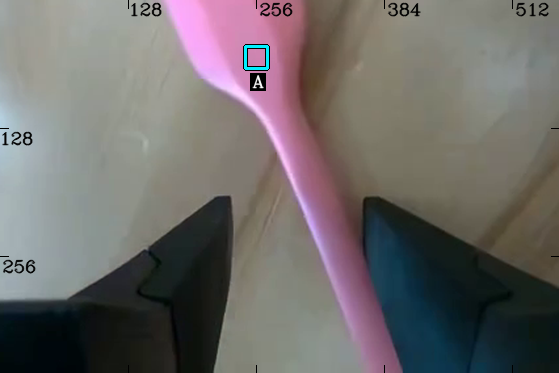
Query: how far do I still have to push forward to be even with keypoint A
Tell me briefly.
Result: About 0.6 centimetres.
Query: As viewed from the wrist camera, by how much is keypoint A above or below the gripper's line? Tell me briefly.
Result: Estimate: 3.9 centimetres up.
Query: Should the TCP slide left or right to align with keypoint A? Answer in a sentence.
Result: I'd say left.
